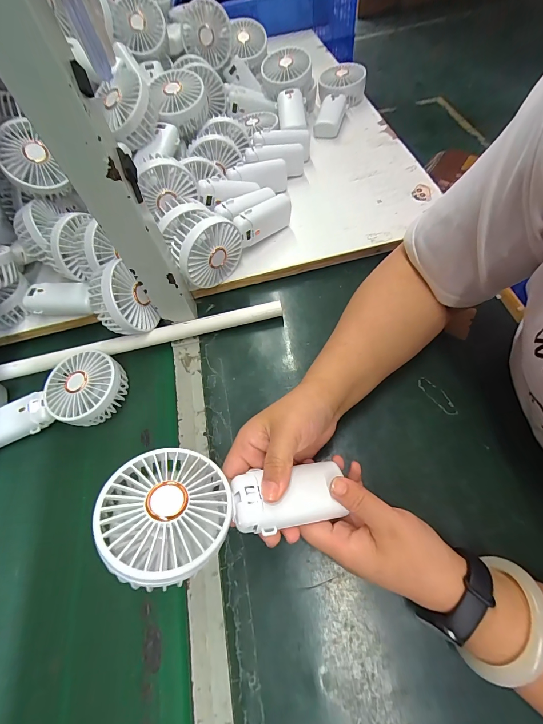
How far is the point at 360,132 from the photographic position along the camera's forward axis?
1.907ft

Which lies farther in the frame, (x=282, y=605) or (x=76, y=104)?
(x=282, y=605)

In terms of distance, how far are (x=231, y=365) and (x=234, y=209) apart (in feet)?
0.700

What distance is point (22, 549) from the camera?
338mm

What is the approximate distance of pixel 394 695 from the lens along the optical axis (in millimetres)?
243

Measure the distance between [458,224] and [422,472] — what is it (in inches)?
9.03

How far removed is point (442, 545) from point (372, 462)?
102mm

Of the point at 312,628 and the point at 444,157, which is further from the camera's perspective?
the point at 444,157

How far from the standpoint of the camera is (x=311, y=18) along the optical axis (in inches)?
34.31

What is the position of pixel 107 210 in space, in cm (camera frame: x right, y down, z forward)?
(-13.9, -12.8, 27.3)

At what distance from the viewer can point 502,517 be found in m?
0.293

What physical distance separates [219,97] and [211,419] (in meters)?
0.556

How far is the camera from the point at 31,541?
340 millimetres

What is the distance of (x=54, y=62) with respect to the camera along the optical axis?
0.191 metres

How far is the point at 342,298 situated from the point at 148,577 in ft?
1.193

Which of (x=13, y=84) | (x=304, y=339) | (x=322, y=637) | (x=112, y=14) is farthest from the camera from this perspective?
(x=112, y=14)

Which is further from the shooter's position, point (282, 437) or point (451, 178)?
point (451, 178)

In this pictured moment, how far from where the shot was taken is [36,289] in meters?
0.423

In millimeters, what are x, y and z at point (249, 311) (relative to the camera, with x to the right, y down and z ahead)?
(-28, -64, 410)

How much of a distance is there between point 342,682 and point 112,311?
39.7 cm

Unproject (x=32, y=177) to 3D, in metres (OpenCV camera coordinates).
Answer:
(-0.305, -0.235, 0.411)

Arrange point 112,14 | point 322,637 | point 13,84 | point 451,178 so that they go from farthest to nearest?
1. point 451,178
2. point 112,14
3. point 322,637
4. point 13,84

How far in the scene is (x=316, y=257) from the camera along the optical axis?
1.440ft
